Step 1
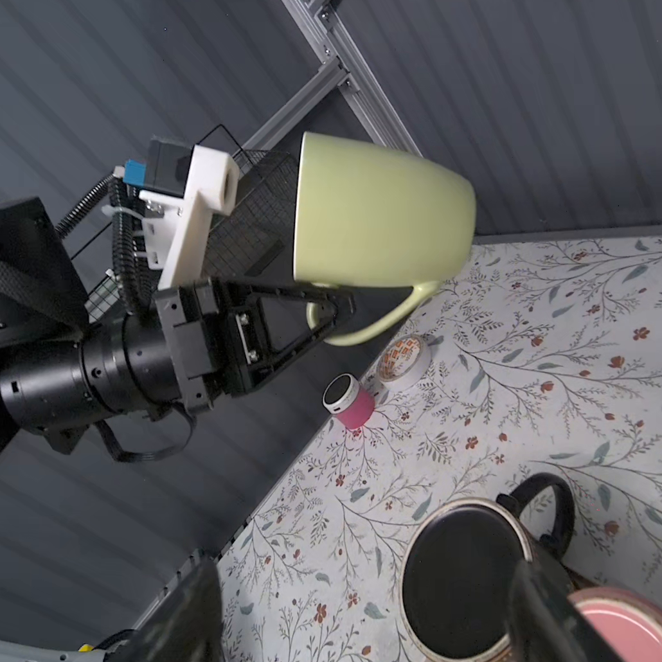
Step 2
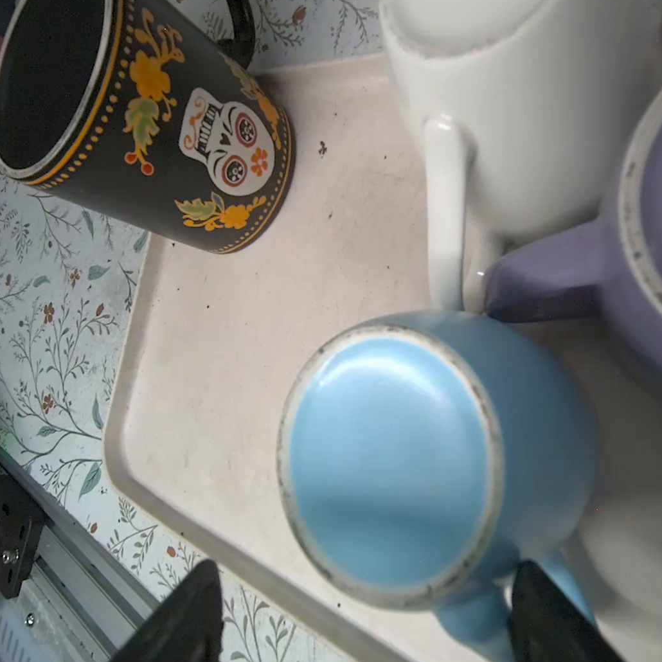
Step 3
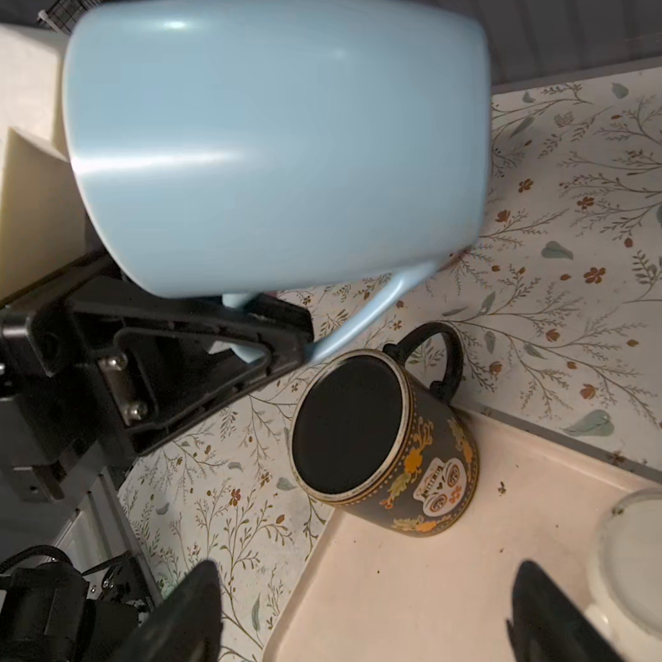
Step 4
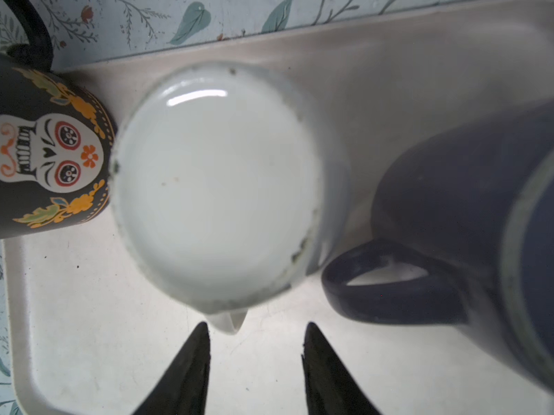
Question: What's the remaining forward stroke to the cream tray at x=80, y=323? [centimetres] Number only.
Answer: 7.0

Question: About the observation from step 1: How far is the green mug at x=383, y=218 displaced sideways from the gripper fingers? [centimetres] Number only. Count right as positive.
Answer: 1.2

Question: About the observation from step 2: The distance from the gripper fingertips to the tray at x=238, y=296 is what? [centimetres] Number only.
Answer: 20.7

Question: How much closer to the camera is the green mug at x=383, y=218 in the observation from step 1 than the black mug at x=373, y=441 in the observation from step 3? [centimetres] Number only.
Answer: 3.7

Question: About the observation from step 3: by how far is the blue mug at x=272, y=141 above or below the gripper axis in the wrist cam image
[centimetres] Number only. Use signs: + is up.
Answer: 8.0

